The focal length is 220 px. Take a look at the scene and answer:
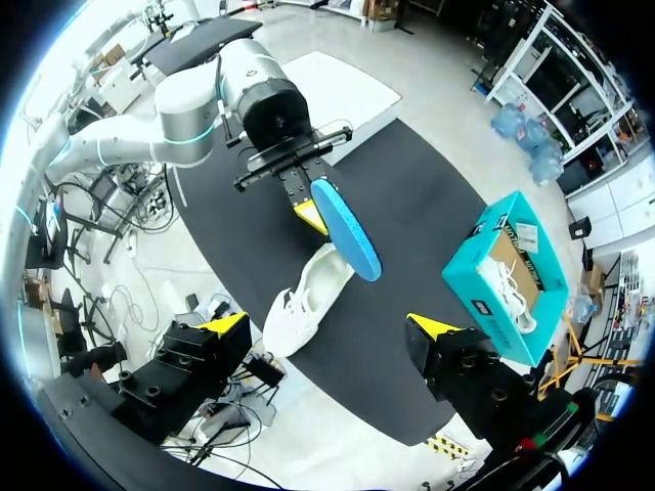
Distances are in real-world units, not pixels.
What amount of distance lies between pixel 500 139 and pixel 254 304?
2550mm

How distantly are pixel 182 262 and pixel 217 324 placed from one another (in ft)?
4.926

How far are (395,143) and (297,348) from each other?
0.604 metres

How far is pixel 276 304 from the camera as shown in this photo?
461mm

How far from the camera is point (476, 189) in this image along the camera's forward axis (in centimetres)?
140.8

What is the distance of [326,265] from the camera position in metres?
0.453

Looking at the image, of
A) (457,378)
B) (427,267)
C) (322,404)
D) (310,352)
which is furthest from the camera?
(322,404)

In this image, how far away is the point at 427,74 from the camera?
1.693 metres

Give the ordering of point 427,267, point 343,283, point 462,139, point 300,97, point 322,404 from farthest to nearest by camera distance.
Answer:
point 462,139, point 322,404, point 427,267, point 343,283, point 300,97

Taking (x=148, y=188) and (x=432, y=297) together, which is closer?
(x=432, y=297)

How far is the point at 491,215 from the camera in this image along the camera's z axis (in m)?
0.451

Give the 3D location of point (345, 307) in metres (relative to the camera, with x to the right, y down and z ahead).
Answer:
(0.037, 0.153, 0.485)

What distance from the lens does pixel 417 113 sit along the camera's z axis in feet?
5.067

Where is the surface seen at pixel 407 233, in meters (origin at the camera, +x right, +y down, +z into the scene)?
(0.198, -0.019, 0.521)

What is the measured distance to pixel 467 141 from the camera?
150.5cm

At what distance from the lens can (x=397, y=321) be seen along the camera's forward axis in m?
0.478

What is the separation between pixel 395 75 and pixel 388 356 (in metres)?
2.370

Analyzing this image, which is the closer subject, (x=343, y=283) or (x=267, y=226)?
(x=343, y=283)

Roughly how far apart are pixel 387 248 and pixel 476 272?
0.734 ft

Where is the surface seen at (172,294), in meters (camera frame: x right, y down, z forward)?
(-1.088, 0.367, 1.186)

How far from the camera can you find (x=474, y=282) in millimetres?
381

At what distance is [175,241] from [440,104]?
8.412 ft
